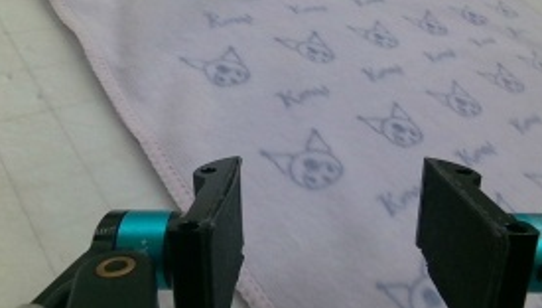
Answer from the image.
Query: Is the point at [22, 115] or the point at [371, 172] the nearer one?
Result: point at [22, 115]
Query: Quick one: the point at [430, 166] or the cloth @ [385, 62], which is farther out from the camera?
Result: cloth @ [385, 62]
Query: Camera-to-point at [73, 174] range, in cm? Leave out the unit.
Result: 13.6
